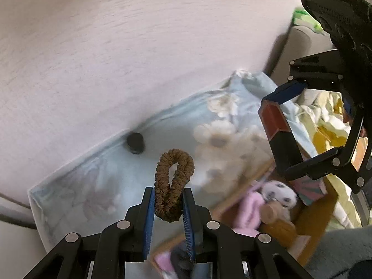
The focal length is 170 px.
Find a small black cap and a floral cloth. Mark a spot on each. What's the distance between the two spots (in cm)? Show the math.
Small black cap: at (135, 143), depth ≈ 34.2 cm
Floral cloth: at (102, 179), depth ≈ 32.7 cm
Offset across the image ≈ 10.2 cm
Depth offset = 34.2 − 32.7 = 1.5 cm
Total distance = √(offset across the image² + depth offset²) = √(10.2² + 1.5²) = 10.3 cm
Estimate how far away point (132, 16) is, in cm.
15.8
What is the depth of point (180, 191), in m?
0.118
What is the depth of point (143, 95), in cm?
30.3
